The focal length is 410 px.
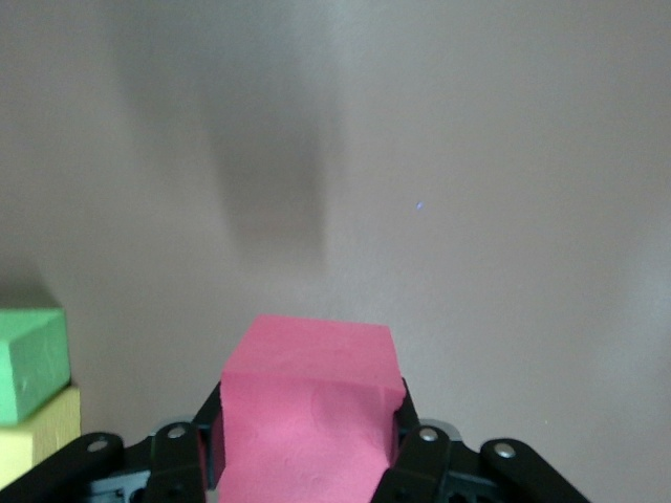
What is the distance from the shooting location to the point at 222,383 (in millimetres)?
130

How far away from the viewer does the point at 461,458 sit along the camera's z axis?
11.1cm

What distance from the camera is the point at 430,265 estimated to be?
32.8 cm

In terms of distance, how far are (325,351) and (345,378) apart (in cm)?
2.2

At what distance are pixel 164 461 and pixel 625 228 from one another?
371mm

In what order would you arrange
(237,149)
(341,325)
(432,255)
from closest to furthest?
(341,325) < (237,149) < (432,255)

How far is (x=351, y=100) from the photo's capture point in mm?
298

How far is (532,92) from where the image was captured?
0.30 metres

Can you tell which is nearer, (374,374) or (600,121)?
(374,374)

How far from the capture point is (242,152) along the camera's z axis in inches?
11.81

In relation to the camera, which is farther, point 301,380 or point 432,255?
point 432,255

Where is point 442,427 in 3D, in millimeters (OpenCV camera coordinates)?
(92, 151, 357)

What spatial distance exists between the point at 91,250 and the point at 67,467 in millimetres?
247

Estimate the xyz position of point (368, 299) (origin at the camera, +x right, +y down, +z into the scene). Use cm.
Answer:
(2.4, 3.5, 33.0)

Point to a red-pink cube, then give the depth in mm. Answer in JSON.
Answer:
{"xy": [311, 412], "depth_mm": 128}

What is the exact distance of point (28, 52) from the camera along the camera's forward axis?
0.28m

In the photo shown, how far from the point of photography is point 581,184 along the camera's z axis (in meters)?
0.32

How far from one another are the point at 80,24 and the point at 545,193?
361mm
